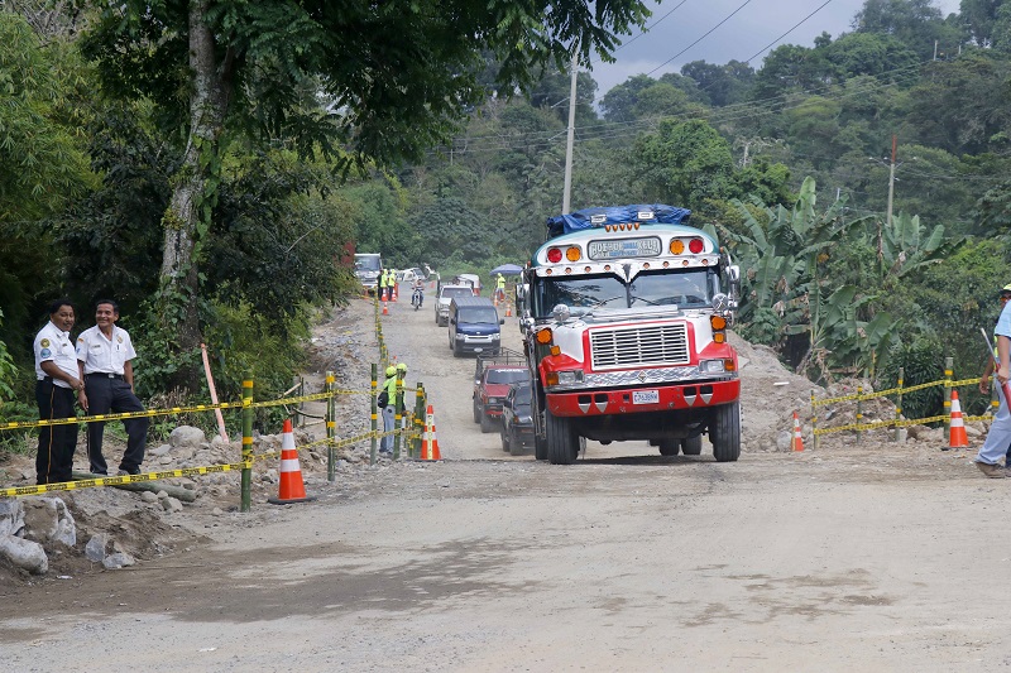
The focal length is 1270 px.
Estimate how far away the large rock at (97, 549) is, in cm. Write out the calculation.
Edge pixels: (96, 533), (96, 562)
Physical span ≈ 22.2 cm
Span in pixels = 562 - 533 = 29 px
Distance = focal length · physical span / span in pixels = 1270 · 22.2 / 29 = 972.2 cm
